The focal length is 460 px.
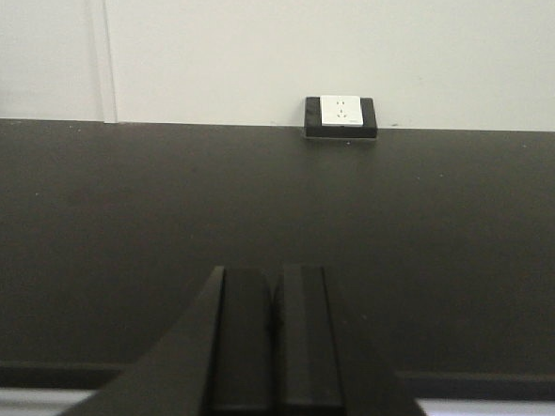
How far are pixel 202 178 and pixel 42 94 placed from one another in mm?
530

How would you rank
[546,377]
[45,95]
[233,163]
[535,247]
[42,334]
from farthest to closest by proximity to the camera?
[45,95] > [233,163] > [535,247] > [42,334] > [546,377]

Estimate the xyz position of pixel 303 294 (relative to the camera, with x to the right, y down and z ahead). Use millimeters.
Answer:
(6, 19, 104)

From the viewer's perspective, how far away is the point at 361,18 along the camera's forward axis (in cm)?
93.6

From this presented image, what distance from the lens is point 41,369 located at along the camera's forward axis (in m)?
0.360

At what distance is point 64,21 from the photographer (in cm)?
94.1

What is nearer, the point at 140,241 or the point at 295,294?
the point at 295,294

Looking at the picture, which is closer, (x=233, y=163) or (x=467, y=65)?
(x=233, y=163)

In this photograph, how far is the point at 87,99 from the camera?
101.2 cm

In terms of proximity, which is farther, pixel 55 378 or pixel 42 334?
pixel 42 334

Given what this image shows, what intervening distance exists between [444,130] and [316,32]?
35.1 cm

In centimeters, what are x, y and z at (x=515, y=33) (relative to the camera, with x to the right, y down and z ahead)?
(48.4, -35.7, 94.3)

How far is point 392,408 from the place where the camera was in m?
0.072

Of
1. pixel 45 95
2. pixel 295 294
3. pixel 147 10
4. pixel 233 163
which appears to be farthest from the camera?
pixel 45 95

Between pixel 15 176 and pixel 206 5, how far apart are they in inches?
19.41

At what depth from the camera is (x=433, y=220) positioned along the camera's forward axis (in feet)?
1.981

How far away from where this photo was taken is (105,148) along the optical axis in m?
0.847

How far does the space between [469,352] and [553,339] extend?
0.079 meters

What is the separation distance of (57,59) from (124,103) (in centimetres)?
15.9

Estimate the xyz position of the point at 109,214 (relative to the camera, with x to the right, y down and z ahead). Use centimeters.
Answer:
(-21.2, 0.8, 59.4)

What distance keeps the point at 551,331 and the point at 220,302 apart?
0.402 metres

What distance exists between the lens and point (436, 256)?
1.701ft

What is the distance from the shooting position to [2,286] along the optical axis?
17.59 inches
